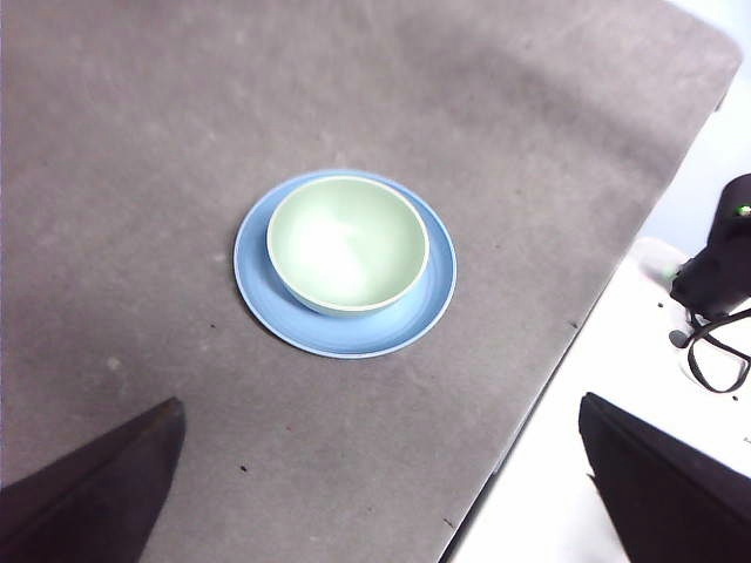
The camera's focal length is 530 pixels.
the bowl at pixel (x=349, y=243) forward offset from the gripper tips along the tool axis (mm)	380
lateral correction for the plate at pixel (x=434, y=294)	right
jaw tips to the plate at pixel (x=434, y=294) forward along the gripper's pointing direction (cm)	34.9
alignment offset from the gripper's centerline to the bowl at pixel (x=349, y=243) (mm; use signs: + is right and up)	(-35, -71)
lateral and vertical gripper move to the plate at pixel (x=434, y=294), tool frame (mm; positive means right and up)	(45, -111)
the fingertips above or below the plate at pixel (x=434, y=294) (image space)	below
